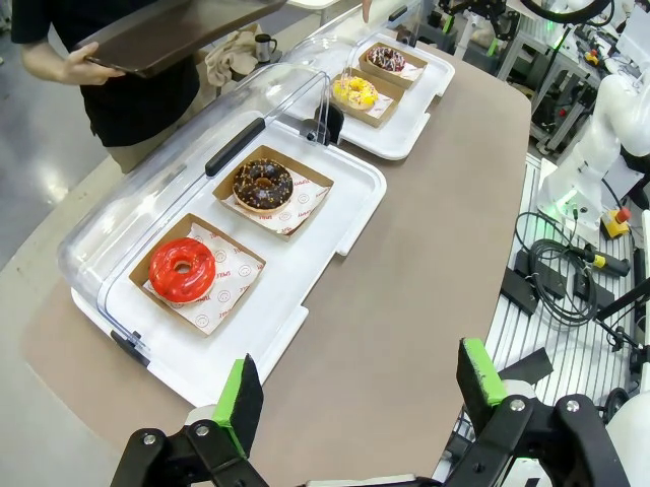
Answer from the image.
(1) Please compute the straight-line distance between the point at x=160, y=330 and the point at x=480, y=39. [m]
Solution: 2.545 meters
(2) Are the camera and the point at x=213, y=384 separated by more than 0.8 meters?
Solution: nope
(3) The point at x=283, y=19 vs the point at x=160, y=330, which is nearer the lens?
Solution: the point at x=160, y=330
